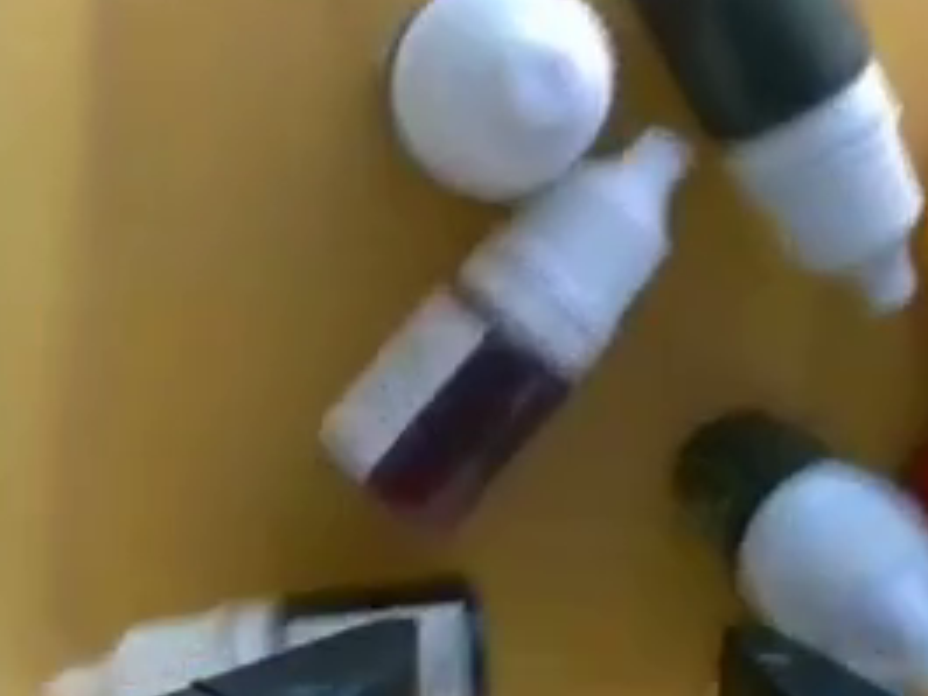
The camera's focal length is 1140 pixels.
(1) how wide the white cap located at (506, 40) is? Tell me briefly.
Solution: 0.9 inches, roughly.
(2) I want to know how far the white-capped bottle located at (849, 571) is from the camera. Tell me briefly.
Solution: Approximately 4.2 inches.
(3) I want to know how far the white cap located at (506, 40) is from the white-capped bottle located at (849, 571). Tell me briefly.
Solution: roughly 2.3 inches
